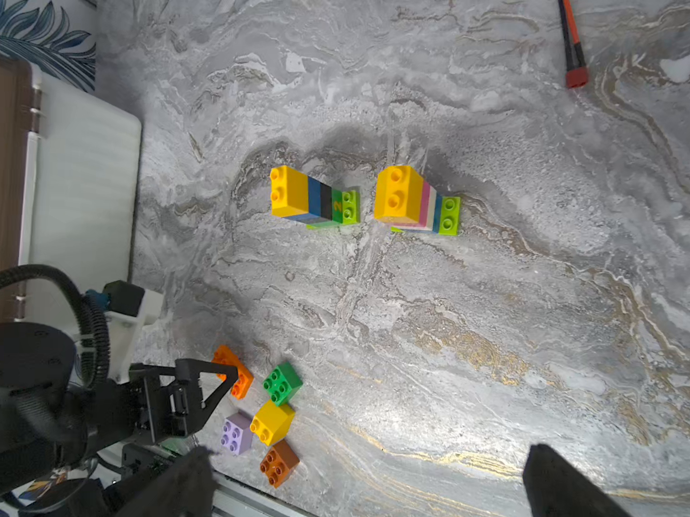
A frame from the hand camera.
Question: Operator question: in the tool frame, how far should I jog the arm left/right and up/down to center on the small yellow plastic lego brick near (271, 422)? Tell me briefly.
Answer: You'd move 0.117 meters left and 0.204 meters down.

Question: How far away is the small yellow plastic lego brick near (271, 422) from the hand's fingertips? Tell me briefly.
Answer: It's 0.304 meters.

